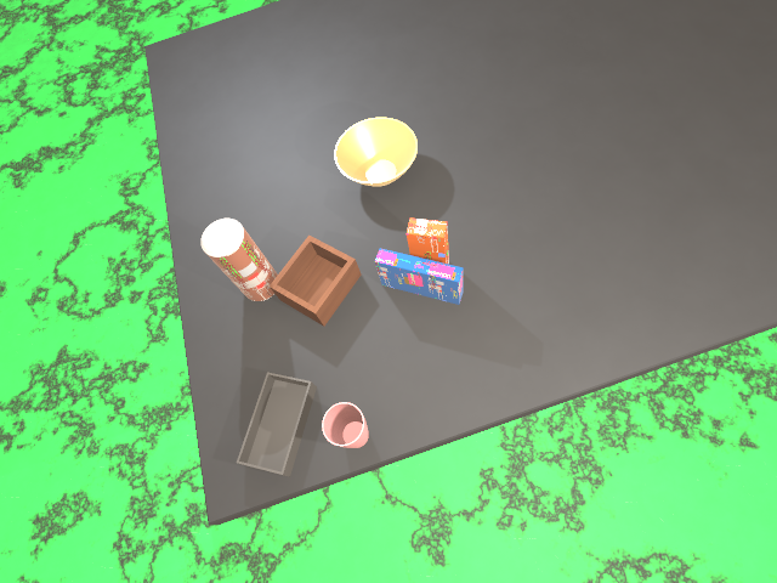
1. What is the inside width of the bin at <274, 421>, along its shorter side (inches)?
about 2 inches
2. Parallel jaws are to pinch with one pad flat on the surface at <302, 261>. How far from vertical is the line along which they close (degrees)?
about 87 deg
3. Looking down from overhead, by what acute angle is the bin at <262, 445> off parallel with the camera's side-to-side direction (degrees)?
about 76 deg
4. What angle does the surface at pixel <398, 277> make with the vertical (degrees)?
about 0 deg
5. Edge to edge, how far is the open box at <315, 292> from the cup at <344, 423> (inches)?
about 5 inches
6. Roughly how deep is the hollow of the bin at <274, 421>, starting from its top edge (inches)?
about 1 inch
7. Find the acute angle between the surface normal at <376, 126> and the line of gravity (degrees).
about 60 deg
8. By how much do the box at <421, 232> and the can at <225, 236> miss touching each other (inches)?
about 7 inches
